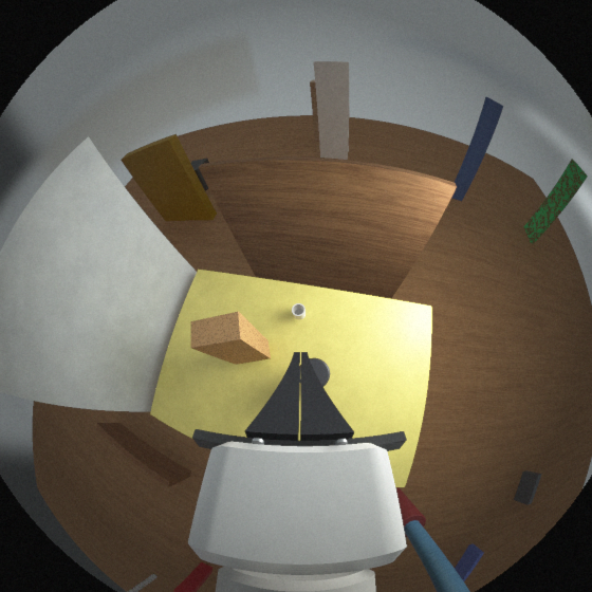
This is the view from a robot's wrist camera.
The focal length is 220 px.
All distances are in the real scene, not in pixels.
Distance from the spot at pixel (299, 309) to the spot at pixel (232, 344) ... 26.7 cm
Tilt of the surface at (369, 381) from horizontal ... 0 deg
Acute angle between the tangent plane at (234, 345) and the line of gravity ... 1 deg
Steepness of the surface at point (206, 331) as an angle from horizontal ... 0 deg
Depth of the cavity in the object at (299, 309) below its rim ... 2.9 cm
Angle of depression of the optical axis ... 65 deg
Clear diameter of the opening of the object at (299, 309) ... 2.9 cm
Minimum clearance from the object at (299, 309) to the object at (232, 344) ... 9.6 cm
